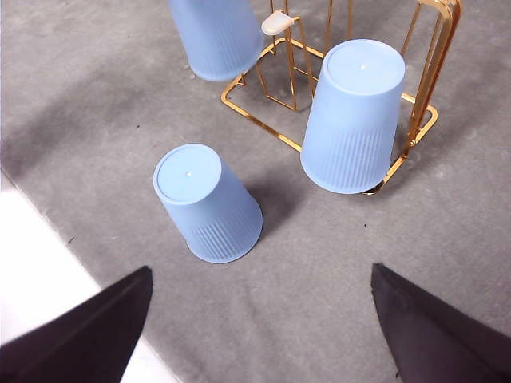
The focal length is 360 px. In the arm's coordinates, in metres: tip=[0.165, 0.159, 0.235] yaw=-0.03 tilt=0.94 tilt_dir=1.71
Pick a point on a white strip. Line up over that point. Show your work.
White strip: pixel (40, 271)
Spot straight below the gripper: (315, 359)
Gap right in the image ≈ -0.285 m
Gap up in the image ≈ 0.086 m
Image right, in the arm's axes = (cos(yaw), sin(yaw)) = (cos(-0.03), sin(-0.03)) = (1.000, -0.030)
Image up, in the arm's axes = (-sin(yaw), cos(yaw)) = (0.030, 1.000)
Move = gap right × image right + gap up × image up = -0.285 × (1.000, -0.030) + 0.086 × (0.030, 1.000) = (-0.282, 0.095) m
Goal = tip + move = (0.165, 0.159) + (-0.282, 0.095) = (-0.117, 0.254) m
Distance to move = √((-0.282)² + 0.095²) = 0.298 m
Lined up already (within 0.02 m)? 0.298 ≥ 0.02, so no
